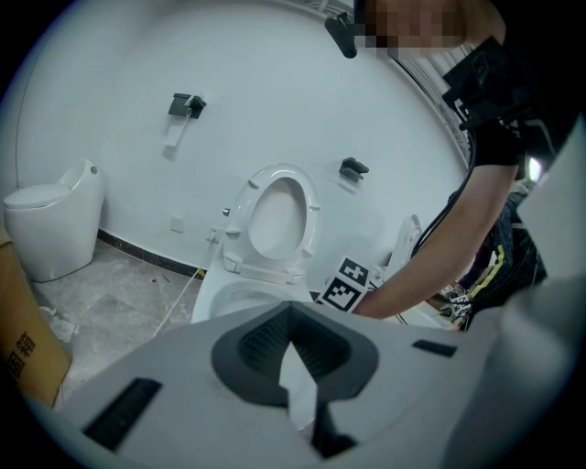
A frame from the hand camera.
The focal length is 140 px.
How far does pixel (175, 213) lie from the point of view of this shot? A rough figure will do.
About 70 cm from the camera.
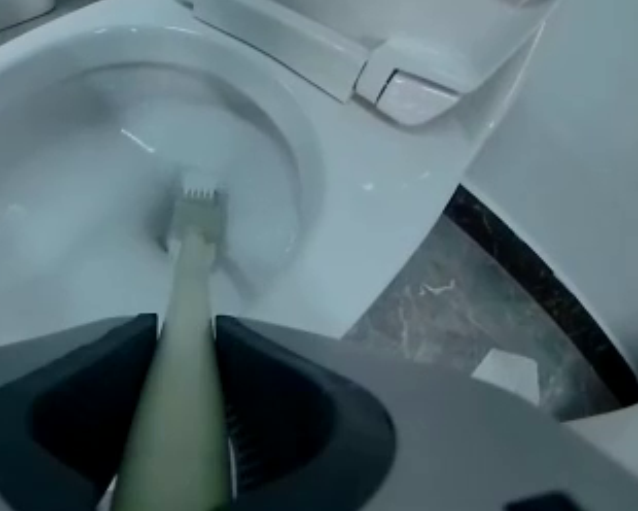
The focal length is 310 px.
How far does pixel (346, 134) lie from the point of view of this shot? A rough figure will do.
About 22 cm from the camera.
